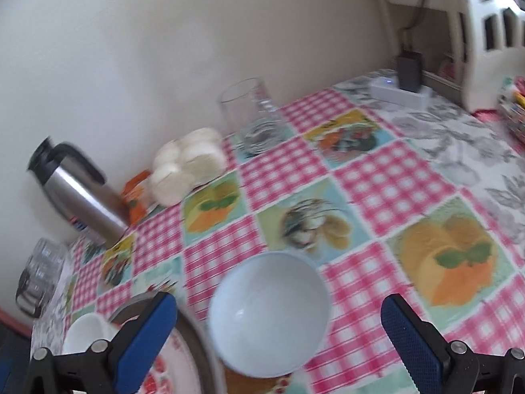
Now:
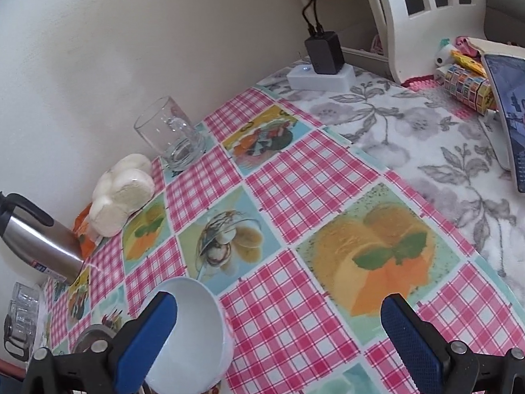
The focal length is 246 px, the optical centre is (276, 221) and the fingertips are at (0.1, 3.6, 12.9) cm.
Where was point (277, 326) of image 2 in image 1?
[363, 311]
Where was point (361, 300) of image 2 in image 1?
[439, 293]
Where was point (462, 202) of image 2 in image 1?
[517, 223]
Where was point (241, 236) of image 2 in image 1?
[330, 224]
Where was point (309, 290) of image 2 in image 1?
[395, 280]
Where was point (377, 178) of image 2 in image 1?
[455, 192]
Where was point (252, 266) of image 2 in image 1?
[341, 252]
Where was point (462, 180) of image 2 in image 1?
[518, 206]
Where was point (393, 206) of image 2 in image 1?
[467, 217]
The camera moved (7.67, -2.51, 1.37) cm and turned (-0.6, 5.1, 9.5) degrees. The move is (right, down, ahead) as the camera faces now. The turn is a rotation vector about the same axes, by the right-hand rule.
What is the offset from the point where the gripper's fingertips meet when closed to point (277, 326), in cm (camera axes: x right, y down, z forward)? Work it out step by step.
Same point in image 1: (363, 311)
Lens distortion: too large to triangulate
Depth by eye: about 21.0 cm
Right of the camera: about 0.0 cm
Down from the camera: about 9.6 cm
From the fingertips = (right, down, depth) - fingertips = (0.0, 9.6, 21.0) - (0.1, 3.6, 12.9) = (-0.1, 6.0, 8.1) cm
Is that point where the fingertips would close? no
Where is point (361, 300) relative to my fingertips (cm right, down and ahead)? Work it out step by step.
Same point in image 1: (439, 293)
Lens distortion: too large to triangulate
Depth by eye: about 19.2 cm
Right of the camera: about 7.1 cm
Down from the camera: about 6.7 cm
From the fingertips = (right, down, depth) - fingertips = (7.1, 6.7, 19.2) - (0.1, 3.6, 12.9) = (7.0, 3.1, 6.3) cm
Is that point where the fingertips would close? no
